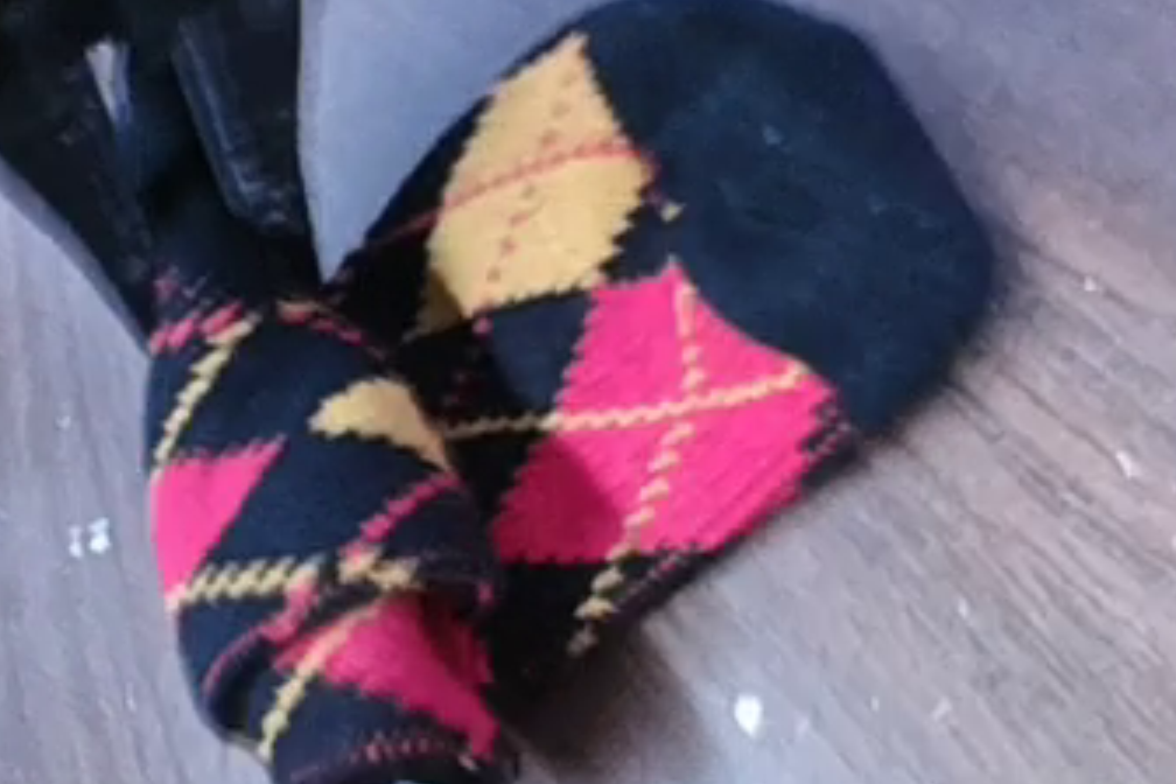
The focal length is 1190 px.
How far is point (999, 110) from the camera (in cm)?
13.2
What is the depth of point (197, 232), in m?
0.139
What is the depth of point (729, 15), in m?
0.147
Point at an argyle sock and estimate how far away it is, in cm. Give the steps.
Position in the image: (691, 257)
Endpoints: (169, 595), (957, 191)
Size in the image = √((957 - 169)² + (595 - 191)²) = 886 px
Physical size ≈ 9.8 cm
Depth = focal length · physical size / size in the image = 1190 · 9.8 / 886 = 13.2 cm
